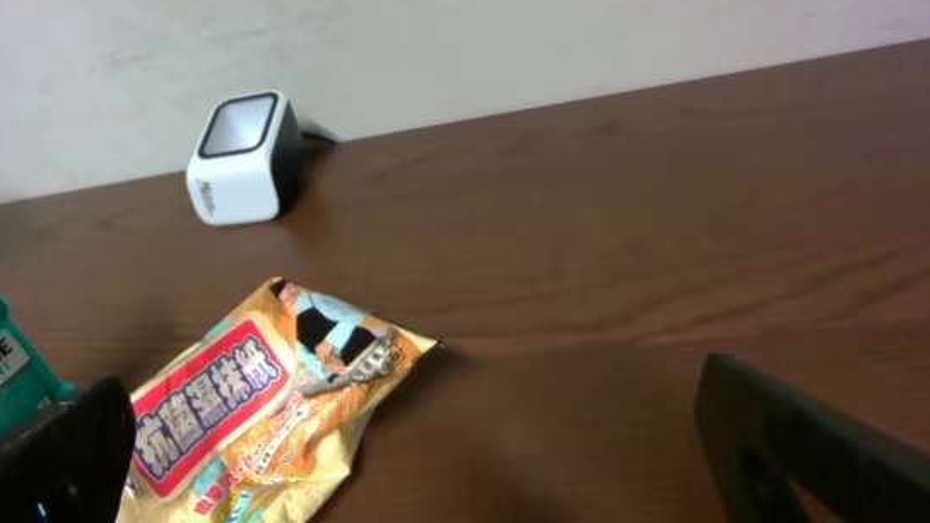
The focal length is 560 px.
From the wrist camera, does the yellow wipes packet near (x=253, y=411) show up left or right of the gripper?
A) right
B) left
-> B)
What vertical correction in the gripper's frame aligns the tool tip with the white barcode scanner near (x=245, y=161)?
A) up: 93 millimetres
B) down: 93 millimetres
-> B)
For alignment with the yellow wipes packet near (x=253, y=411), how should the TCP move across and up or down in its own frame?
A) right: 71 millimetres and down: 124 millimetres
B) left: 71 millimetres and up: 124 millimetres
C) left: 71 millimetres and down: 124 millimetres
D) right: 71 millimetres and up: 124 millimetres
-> C)
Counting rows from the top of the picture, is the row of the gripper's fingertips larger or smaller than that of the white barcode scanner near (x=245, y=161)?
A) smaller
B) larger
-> B)
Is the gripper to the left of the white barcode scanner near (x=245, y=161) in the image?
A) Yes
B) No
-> B)
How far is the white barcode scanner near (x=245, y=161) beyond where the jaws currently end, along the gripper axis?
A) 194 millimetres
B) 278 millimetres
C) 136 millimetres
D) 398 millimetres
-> D)
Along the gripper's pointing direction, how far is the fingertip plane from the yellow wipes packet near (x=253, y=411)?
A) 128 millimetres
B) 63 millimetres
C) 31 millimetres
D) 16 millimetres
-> A)
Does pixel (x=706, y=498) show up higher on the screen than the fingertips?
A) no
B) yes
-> A)
